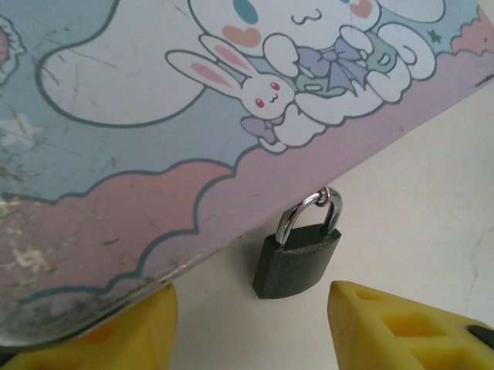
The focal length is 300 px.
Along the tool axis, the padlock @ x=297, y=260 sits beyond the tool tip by 20 mm.
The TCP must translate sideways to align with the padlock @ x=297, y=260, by 17 mm right.
